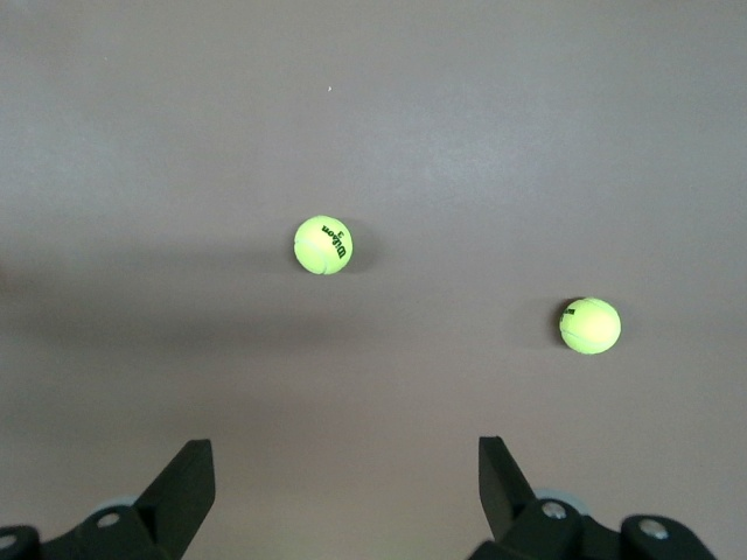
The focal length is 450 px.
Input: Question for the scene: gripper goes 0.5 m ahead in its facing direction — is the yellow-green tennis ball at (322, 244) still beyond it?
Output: no
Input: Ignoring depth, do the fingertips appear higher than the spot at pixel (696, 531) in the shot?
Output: yes
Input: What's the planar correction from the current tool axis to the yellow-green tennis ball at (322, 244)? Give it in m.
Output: left 0.045, up 0.062
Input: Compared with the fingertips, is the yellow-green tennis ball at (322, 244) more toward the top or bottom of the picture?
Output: top
